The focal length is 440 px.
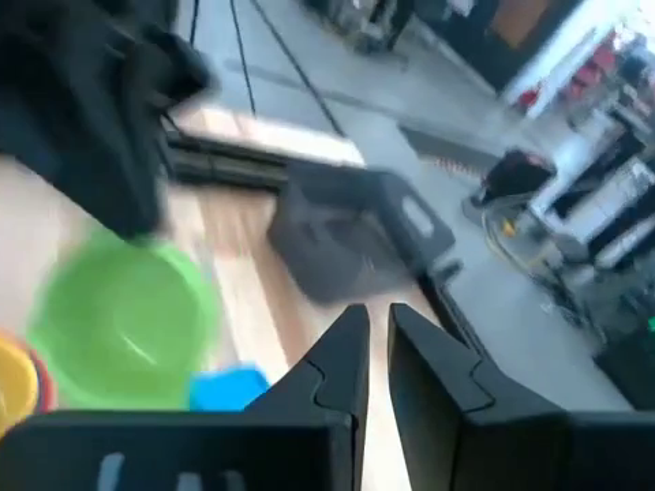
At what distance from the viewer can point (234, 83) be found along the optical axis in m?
2.977

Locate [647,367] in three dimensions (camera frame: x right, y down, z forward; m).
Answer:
(1.887, 0.720, 2.542)

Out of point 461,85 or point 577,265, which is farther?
point 461,85

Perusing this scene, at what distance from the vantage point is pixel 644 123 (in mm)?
3031

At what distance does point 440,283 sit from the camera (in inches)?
22.27

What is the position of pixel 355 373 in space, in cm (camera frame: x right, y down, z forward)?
(0.4, 2.0, 7.0)

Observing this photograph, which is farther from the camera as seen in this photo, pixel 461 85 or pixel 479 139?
pixel 461 85

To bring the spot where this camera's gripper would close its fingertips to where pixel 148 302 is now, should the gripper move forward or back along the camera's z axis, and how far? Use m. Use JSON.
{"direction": "forward", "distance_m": 0.059}

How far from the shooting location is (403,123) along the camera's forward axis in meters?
3.976

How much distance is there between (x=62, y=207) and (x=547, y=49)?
570.1 centimetres

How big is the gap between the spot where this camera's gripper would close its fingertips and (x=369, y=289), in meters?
0.378

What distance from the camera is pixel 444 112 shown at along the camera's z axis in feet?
15.803

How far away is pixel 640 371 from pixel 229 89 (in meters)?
3.082

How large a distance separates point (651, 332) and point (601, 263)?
3.128ft

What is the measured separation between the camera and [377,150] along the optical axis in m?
3.290

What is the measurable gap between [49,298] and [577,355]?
312.1 centimetres

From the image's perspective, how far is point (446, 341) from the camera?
0.083m

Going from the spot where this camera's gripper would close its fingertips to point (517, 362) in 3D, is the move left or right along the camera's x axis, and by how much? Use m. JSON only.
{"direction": "right", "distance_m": 1.005}

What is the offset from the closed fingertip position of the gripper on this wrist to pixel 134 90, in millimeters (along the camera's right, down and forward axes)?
(-77, -71, 39)

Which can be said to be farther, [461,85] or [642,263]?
[461,85]

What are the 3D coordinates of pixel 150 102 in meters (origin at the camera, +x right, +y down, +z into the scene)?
(-0.062, -0.050, 0.156)

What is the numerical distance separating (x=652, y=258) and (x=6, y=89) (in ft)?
12.075

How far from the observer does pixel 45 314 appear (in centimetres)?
15.5

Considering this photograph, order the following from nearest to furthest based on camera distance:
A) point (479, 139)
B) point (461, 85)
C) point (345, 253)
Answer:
point (345, 253), point (479, 139), point (461, 85)

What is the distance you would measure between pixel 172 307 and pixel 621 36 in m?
5.720

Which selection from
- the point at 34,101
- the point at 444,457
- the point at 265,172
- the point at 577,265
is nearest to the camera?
the point at 444,457

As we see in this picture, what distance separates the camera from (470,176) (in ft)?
12.749
